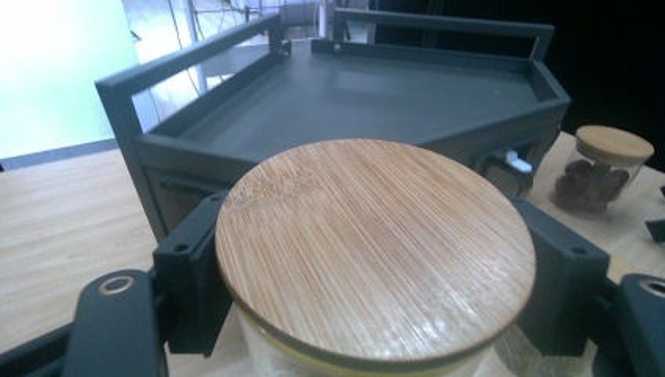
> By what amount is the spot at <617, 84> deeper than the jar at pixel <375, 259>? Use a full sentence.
With the jar at pixel <375, 259> set to zero depth, the spot at <617, 84> sits at 67.9 cm.
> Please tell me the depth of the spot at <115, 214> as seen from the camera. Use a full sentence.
The camera sees the spot at <115, 214> at a depth of 33.0 cm.
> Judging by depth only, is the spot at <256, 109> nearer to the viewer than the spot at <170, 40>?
Yes.
